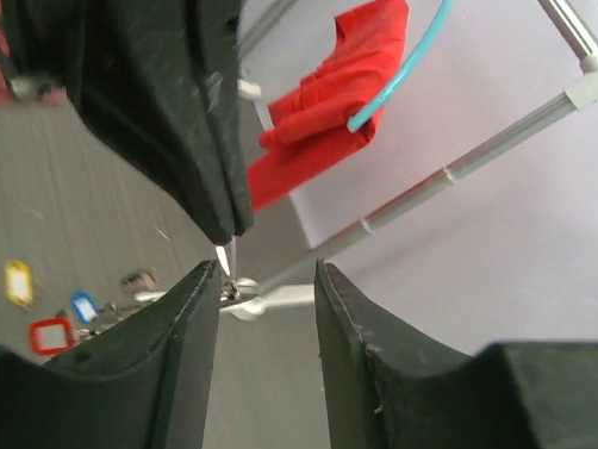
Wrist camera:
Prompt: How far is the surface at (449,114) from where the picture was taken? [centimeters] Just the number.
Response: 77.6

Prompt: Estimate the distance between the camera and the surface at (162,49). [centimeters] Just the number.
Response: 13.1

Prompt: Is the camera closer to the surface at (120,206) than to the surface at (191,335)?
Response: Nope

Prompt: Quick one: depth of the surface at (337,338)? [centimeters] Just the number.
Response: 10.0

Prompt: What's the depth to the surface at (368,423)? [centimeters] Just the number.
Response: 6.9

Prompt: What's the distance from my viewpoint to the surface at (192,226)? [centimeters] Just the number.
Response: 71.9

